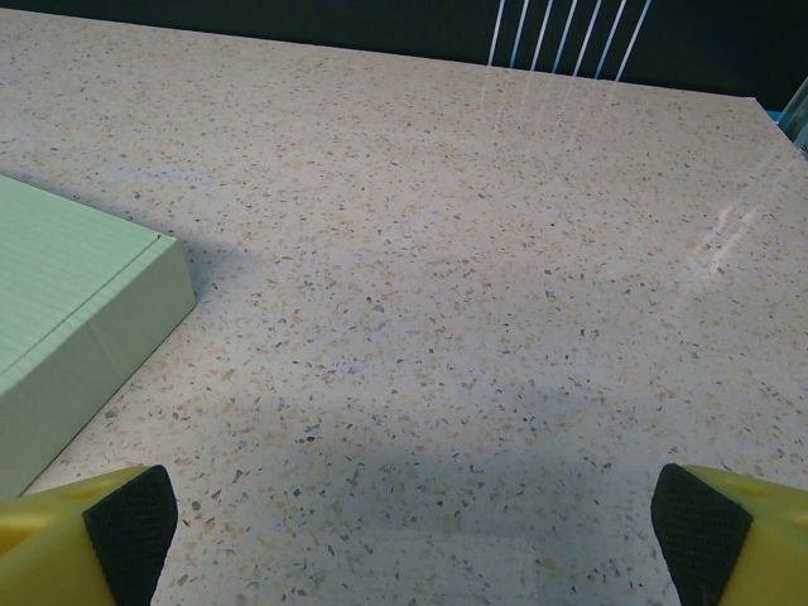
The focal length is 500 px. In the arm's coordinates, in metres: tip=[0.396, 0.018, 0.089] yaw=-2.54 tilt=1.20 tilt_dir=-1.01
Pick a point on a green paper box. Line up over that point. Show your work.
Green paper box: at (96, 289)
Going straight down, the gripper lands at: (386, 594)
Error right in the picture ≈ -0.105 m
Error up in the picture ≈ 0.082 m
Picture right, in the arm's axes = (cos(yaw), sin(yaw)) = (cos(-2.54), sin(-2.54)) = (-0.824, -0.566)
Picture up, in the arm's axes = (-sin(yaw), cos(yaw)) = (0.566, -0.824)
Move = error right · picture right + error up · picture up = -0.105 · (-0.824, -0.566) + 0.082 · (0.566, -0.824) = (0.133, -0.008) m
New position = tip + move = (0.396, 0.018) + (0.133, -0.008) = (0.529, 0.010) m
Length of the move = √(0.133² + (-0.008)²) = 0.133 m
Lined up before moving (within 0.02 m)? 0.133 ≥ 0.02, so no
